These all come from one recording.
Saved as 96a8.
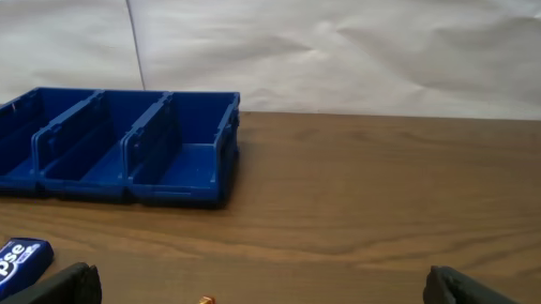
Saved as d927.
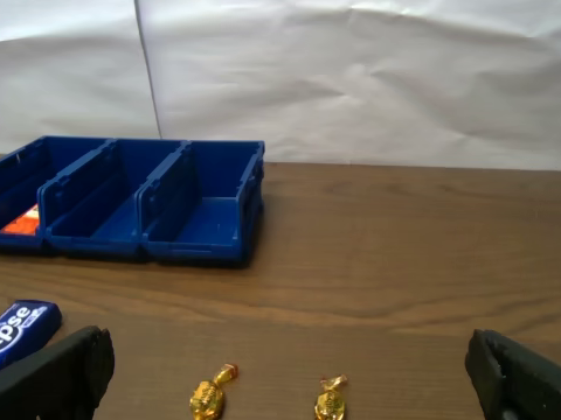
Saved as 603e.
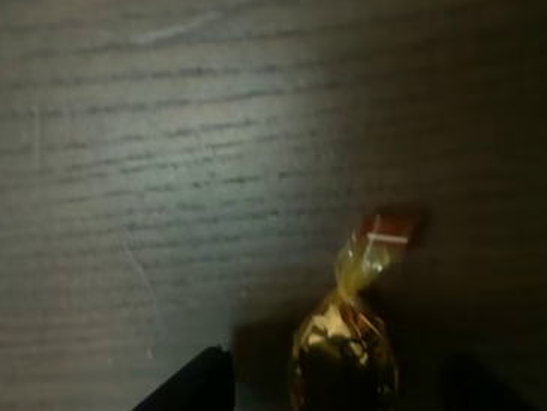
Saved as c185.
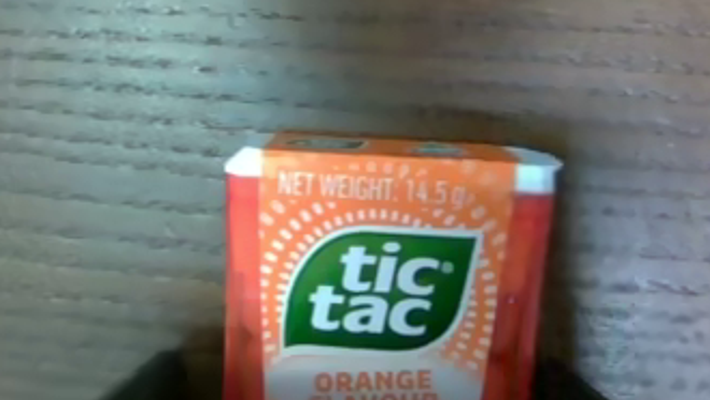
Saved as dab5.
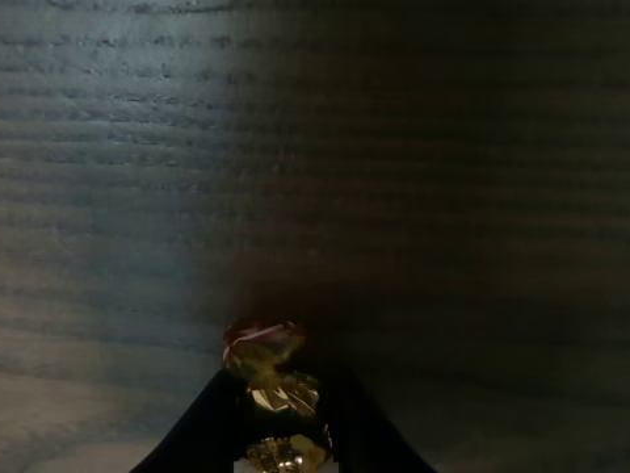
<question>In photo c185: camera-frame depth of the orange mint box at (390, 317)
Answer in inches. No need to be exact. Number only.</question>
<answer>3</answer>
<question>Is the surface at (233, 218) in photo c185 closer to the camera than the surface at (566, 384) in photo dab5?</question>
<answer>yep</answer>
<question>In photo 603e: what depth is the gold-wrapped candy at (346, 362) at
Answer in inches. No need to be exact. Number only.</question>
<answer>3</answer>
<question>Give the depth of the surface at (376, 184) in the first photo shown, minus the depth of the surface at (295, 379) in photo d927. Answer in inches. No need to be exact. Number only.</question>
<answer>6</answer>
